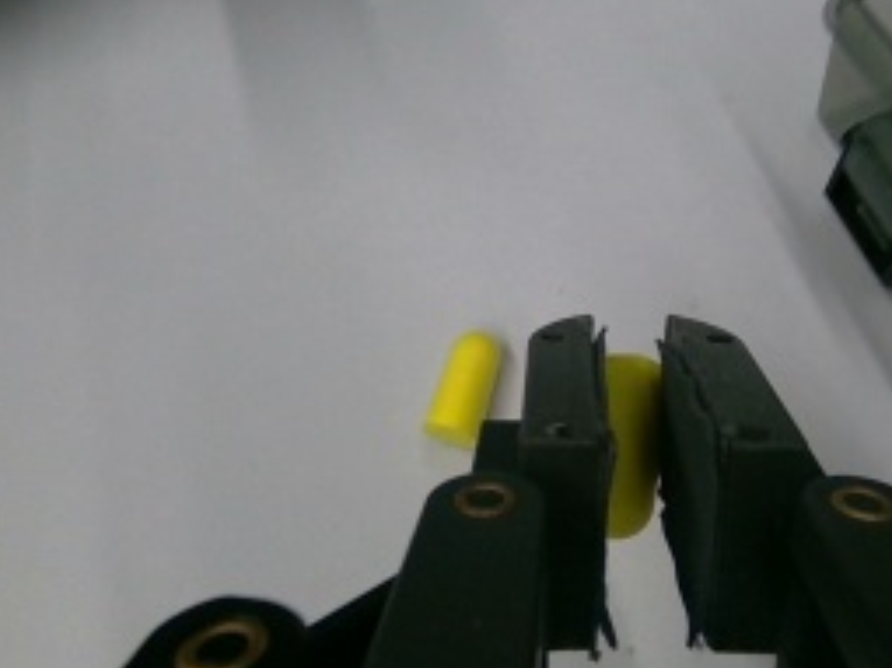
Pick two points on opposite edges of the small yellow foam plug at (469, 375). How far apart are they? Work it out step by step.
True size ≈ 2.5 cm
Edge pixels: (446, 442), (485, 334)
Size in pixels = sqrt((485 - 446)^2 + (442 - 334)^2) = 115 px
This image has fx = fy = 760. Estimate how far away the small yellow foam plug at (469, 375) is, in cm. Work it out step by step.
Depth = focal length * true size / size in pixels = 760 * 2.5 / 115 = 16.5 cm
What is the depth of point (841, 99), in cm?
16.6
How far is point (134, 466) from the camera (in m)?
0.18
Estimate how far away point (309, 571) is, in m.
0.16
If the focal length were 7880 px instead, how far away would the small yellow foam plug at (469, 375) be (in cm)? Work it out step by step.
Depth = focal length * true size / size in pixels = 7880 * 2.5 / 115 = 171.3 cm
